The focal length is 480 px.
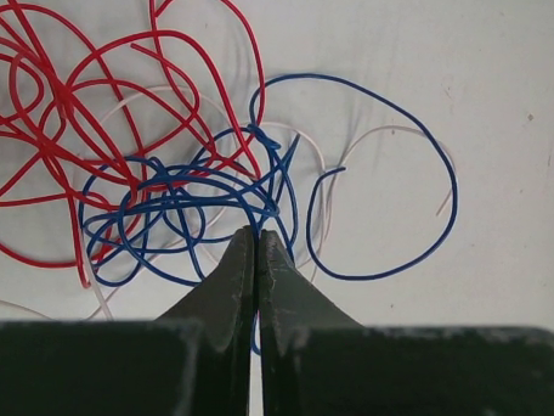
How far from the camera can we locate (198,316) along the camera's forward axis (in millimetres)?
80

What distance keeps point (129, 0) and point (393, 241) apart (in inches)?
7.06

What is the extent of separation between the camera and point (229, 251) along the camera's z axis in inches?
4.70

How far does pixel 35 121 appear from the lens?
168 millimetres

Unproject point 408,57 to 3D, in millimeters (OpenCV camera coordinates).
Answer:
(67, -77, 234)

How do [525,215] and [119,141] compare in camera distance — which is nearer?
[119,141]

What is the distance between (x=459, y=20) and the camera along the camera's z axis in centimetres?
24.1

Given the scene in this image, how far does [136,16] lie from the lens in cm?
17.3

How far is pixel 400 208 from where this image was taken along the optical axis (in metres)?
0.257

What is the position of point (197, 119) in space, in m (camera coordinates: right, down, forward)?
(-0.034, -0.038, 0.195)

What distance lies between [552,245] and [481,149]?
4.16 inches

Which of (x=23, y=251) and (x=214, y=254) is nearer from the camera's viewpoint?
(x=23, y=251)

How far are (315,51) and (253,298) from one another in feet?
0.496

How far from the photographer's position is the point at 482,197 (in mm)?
283

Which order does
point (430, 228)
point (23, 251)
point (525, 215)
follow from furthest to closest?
point (525, 215) > point (430, 228) > point (23, 251)

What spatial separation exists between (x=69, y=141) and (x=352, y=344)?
170 mm

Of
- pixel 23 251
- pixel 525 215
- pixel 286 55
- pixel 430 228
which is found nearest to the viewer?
pixel 23 251

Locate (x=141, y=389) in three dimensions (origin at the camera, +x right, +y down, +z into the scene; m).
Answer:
(-0.009, 0.011, 0.030)

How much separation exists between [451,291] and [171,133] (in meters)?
0.199

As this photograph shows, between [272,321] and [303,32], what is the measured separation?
16.2 centimetres

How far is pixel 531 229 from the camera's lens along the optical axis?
0.310 metres

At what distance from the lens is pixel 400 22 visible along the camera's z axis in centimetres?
22.6

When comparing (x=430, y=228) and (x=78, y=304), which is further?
(x=430, y=228)
